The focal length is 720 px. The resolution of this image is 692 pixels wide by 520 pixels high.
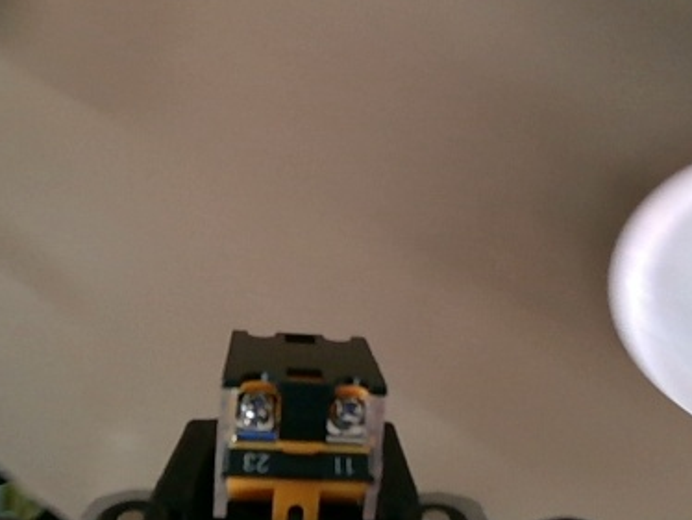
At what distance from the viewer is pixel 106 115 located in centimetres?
57.7

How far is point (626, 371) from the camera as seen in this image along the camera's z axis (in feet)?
1.53

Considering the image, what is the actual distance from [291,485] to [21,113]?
0.59 metres

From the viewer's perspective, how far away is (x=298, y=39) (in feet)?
1.53

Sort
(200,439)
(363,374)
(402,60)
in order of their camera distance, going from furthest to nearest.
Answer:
(402,60)
(200,439)
(363,374)

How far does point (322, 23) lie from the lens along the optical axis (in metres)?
0.45

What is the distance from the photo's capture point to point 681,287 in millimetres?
418

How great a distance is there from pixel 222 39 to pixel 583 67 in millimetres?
246

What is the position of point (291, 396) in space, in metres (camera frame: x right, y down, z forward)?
(-0.009, 0.023, 0.125)

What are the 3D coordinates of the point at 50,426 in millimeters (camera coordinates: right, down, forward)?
(-337, 189, 831)

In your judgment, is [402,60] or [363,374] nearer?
[363,374]

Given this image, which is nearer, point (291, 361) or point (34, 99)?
point (291, 361)

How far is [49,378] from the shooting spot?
0.79 m

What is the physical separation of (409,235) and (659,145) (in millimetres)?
172

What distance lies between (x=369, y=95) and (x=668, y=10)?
0.604ft

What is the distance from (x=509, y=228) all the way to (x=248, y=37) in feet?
0.72

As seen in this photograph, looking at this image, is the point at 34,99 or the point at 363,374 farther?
the point at 34,99

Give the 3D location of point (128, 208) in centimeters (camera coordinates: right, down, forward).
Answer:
(-18.6, -4.5, 61.2)

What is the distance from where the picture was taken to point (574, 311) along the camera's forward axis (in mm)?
465

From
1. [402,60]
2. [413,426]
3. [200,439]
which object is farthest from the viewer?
[413,426]

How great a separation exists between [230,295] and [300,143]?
163 mm

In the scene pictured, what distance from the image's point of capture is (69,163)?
0.62m

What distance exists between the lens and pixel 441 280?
0.50 m
